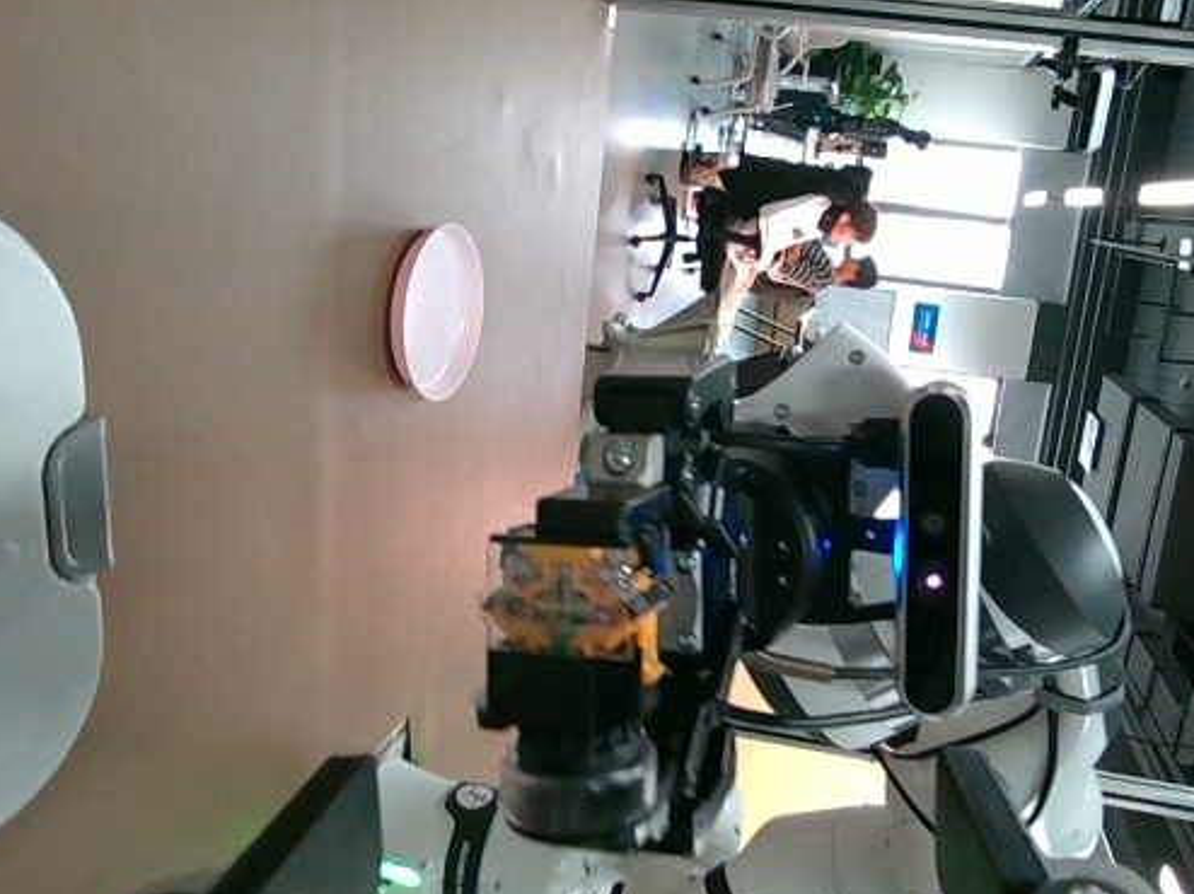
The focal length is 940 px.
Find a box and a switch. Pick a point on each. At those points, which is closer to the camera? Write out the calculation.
Box: pixel (6, 552), depth ≈ 33.2 cm
Switch: pixel (576, 634), depth ≈ 23.6 cm
Comparison: 23.6 < 33.2
Answer: switch
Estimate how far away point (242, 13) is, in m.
0.64
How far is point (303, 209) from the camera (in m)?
0.74
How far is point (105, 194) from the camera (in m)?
0.55
